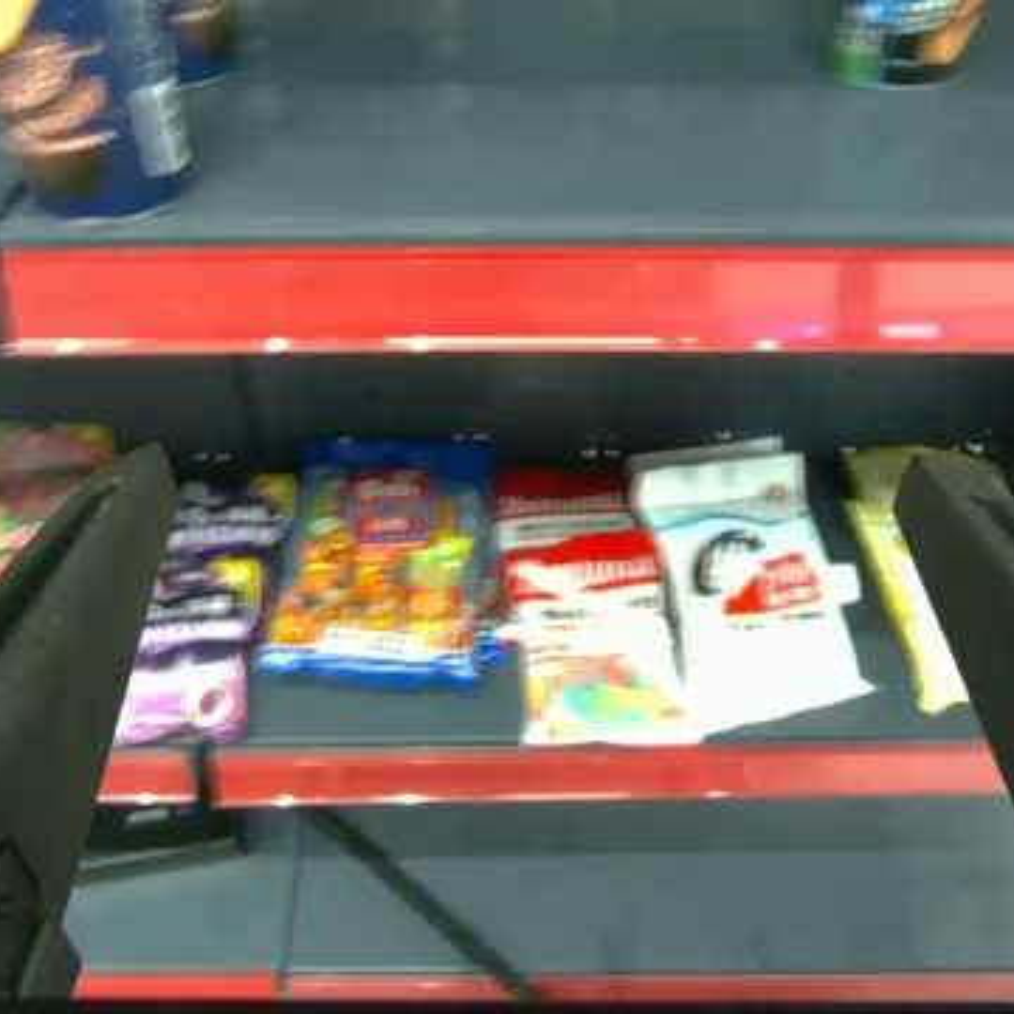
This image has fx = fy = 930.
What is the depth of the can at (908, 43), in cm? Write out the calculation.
Actual size ≈ 6.1 cm
Opposite edges: (835, 43), (967, 43)
Apparent size = 967 - 835 = 132 px
Distance from the camera = focal length · actual size / apparent size = 930 · 6.1 / 132 = 43.0 cm
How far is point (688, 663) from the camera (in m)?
0.692
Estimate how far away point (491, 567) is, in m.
0.747
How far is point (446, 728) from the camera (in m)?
0.674
